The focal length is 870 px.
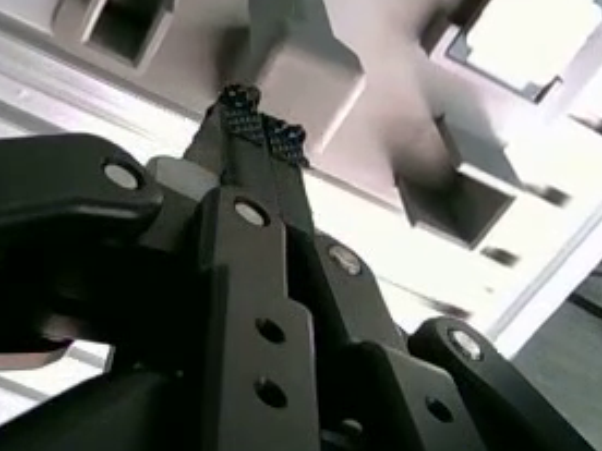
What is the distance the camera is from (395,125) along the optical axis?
0.40 meters

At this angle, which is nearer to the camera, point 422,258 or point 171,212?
point 171,212

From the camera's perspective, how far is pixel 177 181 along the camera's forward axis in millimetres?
129

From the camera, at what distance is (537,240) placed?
44.7cm

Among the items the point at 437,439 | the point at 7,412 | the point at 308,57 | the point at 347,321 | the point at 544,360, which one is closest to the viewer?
the point at 437,439

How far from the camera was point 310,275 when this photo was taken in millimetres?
122

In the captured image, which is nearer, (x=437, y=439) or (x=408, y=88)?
(x=437, y=439)

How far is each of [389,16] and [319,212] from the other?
10.4 centimetres

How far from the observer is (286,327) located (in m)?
0.10

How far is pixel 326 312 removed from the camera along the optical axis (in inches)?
4.53

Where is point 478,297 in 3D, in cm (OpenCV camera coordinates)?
(9.0, 3.7, 46.3)

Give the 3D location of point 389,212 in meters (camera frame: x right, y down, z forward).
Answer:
(0.042, -0.007, 0.431)

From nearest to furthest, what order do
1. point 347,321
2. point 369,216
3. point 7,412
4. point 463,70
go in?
point 347,321 → point 463,70 → point 369,216 → point 7,412

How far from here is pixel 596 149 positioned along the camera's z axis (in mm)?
422

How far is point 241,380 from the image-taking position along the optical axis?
8.4 cm

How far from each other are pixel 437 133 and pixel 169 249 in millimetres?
305

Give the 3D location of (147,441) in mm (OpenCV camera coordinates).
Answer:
(-14, 20, 79)

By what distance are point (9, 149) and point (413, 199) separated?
0.31m

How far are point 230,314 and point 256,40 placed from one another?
0.18 meters

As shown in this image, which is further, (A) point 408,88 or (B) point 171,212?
(A) point 408,88

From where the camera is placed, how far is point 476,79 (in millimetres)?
374

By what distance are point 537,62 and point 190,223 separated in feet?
0.93

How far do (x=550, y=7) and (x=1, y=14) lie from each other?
0.743 feet
